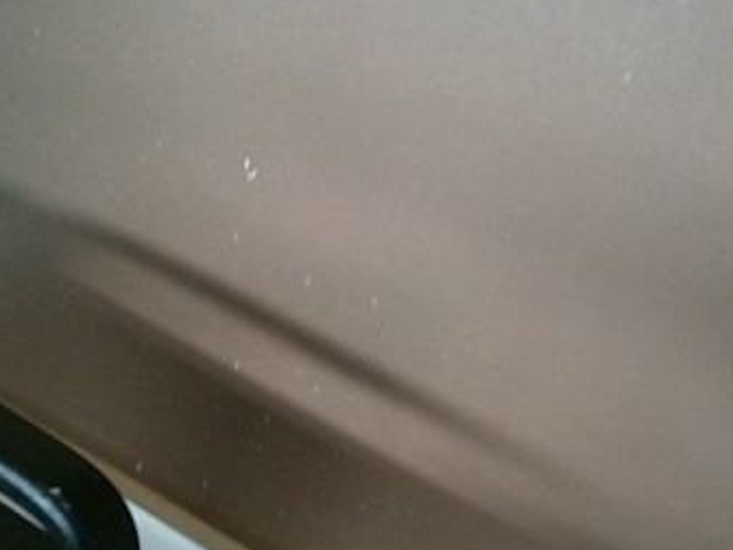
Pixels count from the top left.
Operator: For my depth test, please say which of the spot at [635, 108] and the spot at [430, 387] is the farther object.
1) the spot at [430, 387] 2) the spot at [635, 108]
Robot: 1)
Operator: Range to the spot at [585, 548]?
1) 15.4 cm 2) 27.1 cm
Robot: 2)
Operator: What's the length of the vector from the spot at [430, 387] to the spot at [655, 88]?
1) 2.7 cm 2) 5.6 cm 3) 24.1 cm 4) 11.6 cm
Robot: 4)
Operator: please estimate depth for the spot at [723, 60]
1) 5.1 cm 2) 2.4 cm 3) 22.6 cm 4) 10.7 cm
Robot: 3)
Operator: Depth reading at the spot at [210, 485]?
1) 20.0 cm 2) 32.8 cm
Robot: 2)
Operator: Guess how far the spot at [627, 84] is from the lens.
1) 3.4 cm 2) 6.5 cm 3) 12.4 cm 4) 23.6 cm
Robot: 4)
